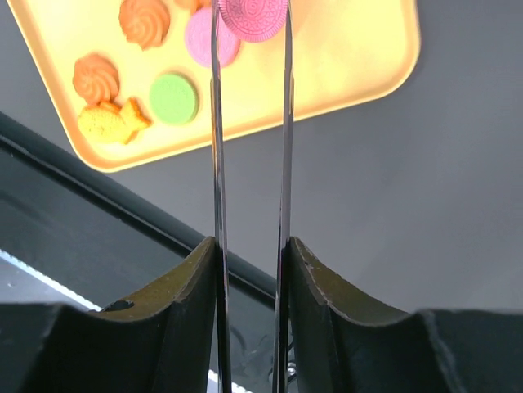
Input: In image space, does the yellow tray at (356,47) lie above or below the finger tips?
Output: above
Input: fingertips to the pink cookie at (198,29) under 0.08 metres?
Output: no
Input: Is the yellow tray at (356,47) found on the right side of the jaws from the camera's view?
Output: yes
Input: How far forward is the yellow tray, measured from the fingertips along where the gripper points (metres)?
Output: 0.166 metres
